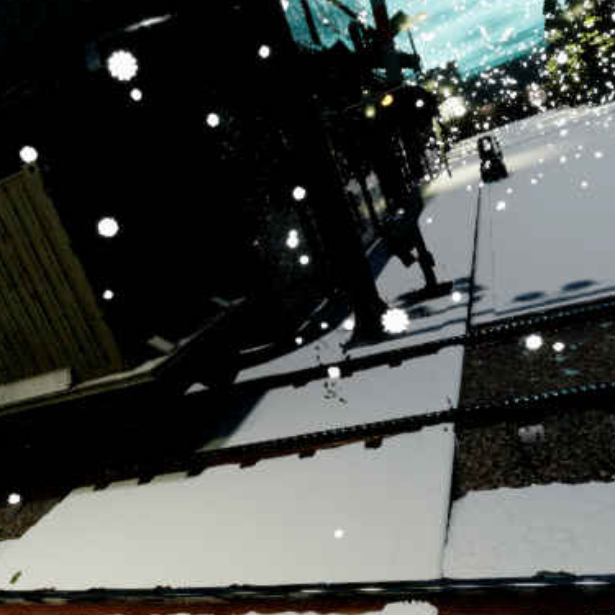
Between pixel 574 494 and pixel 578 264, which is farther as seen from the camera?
pixel 578 264

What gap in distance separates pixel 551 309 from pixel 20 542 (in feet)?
26.2

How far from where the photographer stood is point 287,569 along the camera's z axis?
431 centimetres

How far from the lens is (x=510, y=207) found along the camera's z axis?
17947 mm

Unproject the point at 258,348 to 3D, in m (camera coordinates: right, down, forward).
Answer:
(-1.04, 0.86, 11.05)

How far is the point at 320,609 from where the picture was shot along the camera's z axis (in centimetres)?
378

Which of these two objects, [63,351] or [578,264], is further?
[578,264]

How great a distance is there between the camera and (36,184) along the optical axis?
597 cm

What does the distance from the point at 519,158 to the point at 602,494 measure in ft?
109

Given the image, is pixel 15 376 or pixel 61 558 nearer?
pixel 61 558

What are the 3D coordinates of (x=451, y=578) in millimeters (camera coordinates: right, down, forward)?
(1014, 1900, 3704)

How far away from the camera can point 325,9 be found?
22.2 metres

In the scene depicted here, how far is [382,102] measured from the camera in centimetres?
948

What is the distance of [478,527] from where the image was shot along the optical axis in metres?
4.14

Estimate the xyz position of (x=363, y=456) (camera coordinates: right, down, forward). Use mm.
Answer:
(589, 1577, 5567)

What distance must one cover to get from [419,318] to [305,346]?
221 centimetres

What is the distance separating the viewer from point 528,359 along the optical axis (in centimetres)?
652

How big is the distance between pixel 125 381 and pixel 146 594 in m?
2.61

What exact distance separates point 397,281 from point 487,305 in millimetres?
3427

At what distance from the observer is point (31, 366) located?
7.02 meters

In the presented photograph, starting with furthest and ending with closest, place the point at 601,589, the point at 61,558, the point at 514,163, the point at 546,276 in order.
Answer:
the point at 514,163 → the point at 546,276 → the point at 61,558 → the point at 601,589

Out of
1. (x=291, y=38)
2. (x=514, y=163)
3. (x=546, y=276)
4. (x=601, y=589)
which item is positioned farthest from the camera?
(x=514, y=163)

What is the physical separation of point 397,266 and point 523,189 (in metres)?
9.80
